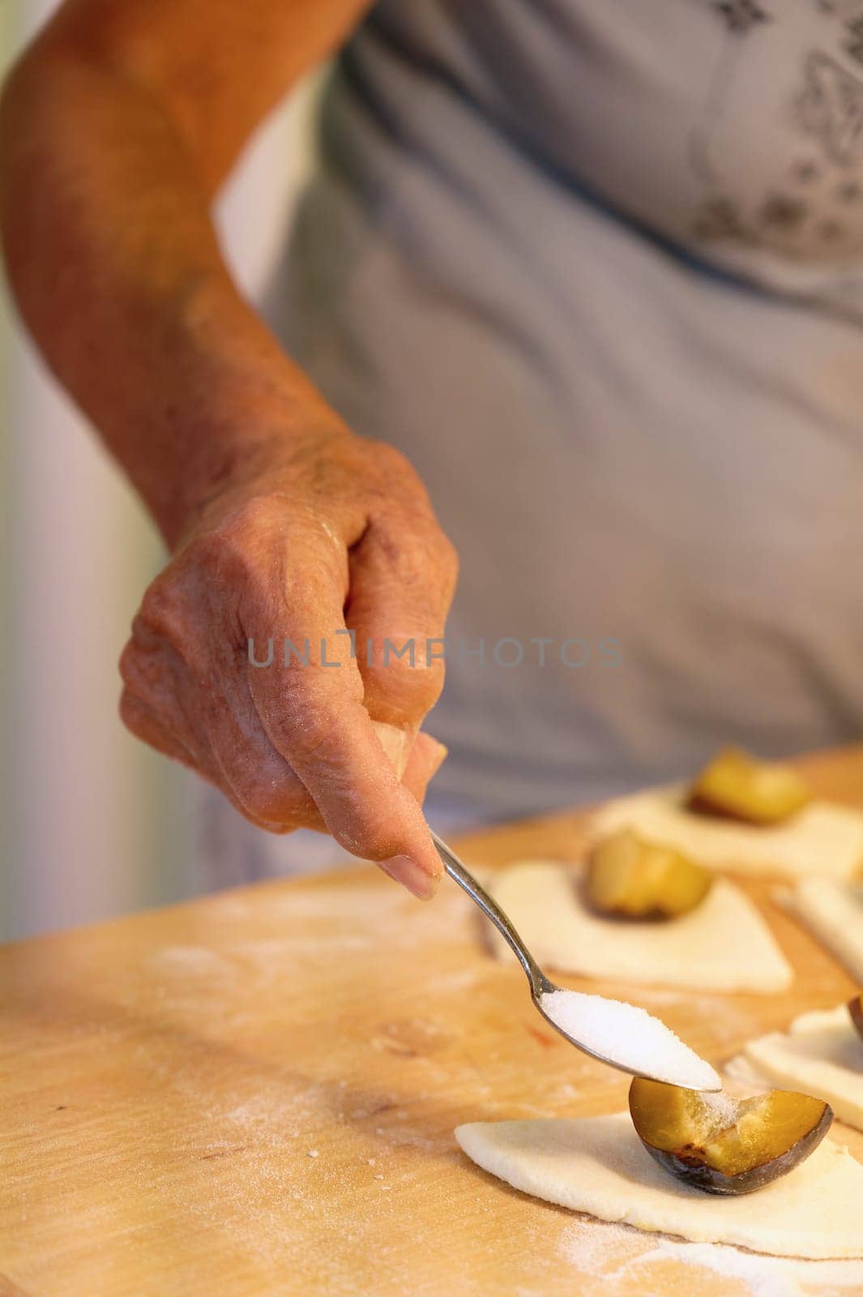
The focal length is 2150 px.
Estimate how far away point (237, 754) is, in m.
0.449
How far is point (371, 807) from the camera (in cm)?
42.9
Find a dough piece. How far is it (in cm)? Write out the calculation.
Position in the image: (640, 947)
Edges: (495, 898), (791, 968)
Size in pixels = √((791 − 495)² + (968 − 898)²) = 304 px
Physical size ≈ 7.6 cm
Depth = focal length × physical size / size in pixels = 2150 × 7.6 / 304 = 53.8 cm
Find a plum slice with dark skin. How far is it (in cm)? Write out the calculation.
Position in the image: (726, 1134)
Edges: (633, 1123), (822, 1139)
Size in pixels = √((822 − 633)² + (1139 − 1123)²) = 190 px
Physical size ≈ 3.8 cm
Depth = focal length × physical size / size in pixels = 2150 × 3.8 / 190 = 43.0 cm
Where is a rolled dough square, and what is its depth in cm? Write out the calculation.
Position in the image: (661, 1199)
Edges: (459, 1140), (860, 1226)
Size in pixels = √((860 − 459)² + (1226 − 1140)²) = 410 px
Physical size ≈ 8.1 cm
Depth = focal length × physical size / size in pixels = 2150 × 8.1 / 410 = 42.5 cm
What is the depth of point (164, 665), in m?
0.468
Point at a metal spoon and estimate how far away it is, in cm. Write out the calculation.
Position in the image: (527, 957)
Edges: (430, 830), (681, 1087)
Size in pixels = √((681 − 430)² + (1087 − 830)²) = 359 px
Physical size ≈ 7.6 cm
Depth = focal length × physical size / size in pixels = 2150 × 7.6 / 359 = 45.5 cm
